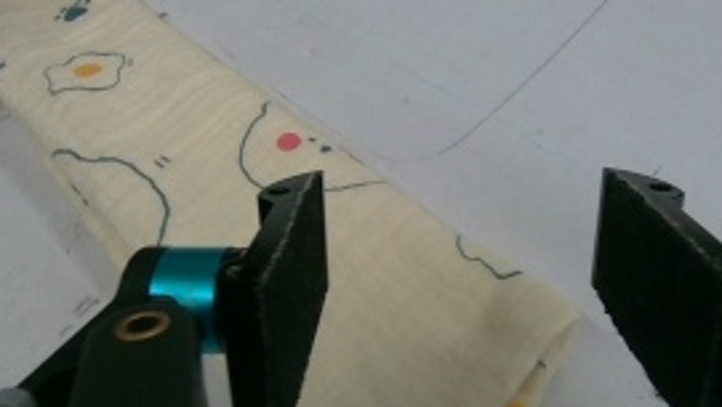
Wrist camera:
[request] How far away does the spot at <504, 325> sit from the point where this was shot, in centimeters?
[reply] 13.0 centimeters
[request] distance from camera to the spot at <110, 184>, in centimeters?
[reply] 18.2 centimeters
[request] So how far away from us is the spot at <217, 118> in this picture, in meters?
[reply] 0.192 meters
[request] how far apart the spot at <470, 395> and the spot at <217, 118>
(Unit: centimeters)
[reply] 12.1 centimeters
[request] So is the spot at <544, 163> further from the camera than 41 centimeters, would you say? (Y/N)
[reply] N
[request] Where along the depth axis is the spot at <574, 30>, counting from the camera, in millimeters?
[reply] 203 millimeters
